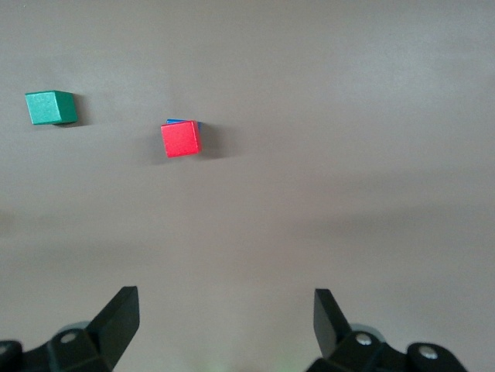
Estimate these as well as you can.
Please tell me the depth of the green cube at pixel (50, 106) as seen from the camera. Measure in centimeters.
48.0
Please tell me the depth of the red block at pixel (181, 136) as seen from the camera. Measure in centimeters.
45.1
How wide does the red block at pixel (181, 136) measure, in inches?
2.1
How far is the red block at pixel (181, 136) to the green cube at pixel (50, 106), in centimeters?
22.7
